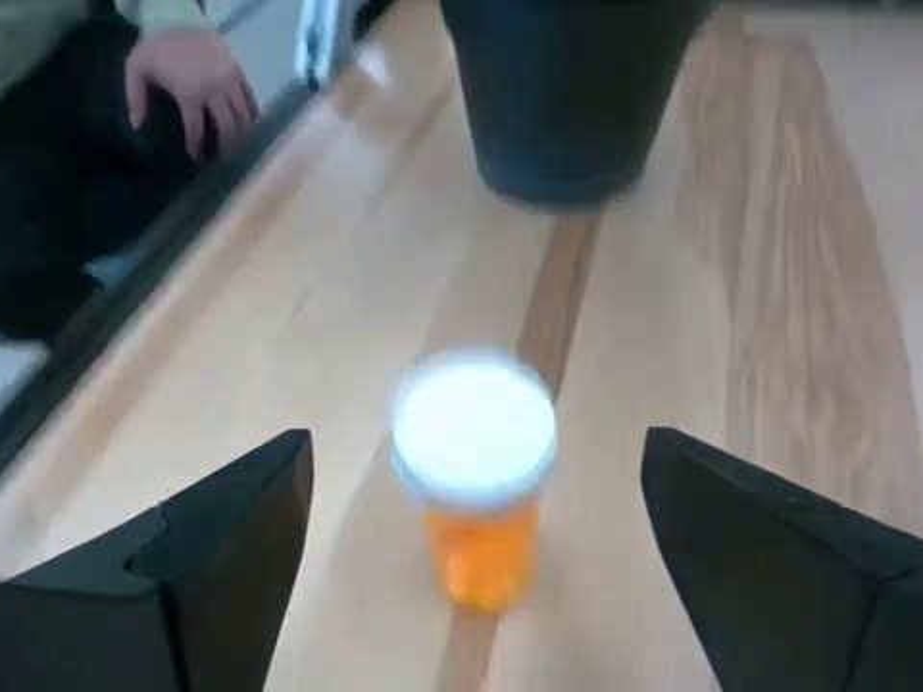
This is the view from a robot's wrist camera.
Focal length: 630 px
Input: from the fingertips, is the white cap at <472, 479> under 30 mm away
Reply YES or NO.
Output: YES
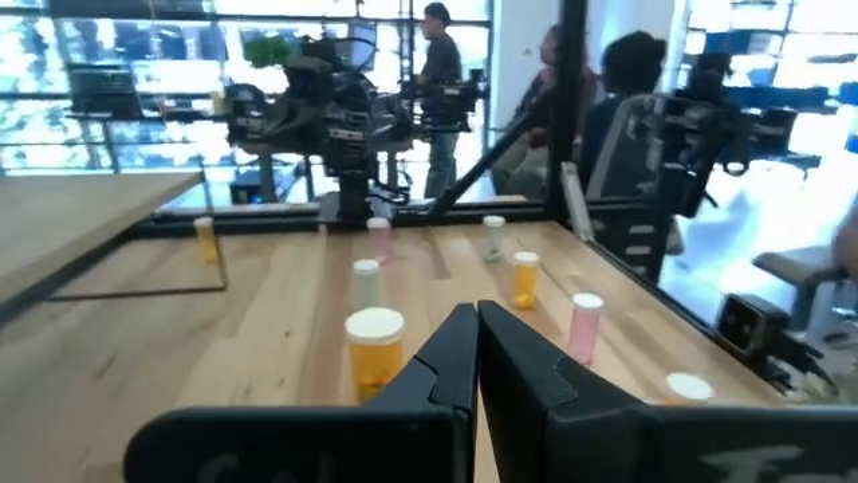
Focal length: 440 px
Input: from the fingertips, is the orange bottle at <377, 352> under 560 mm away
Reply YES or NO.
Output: YES
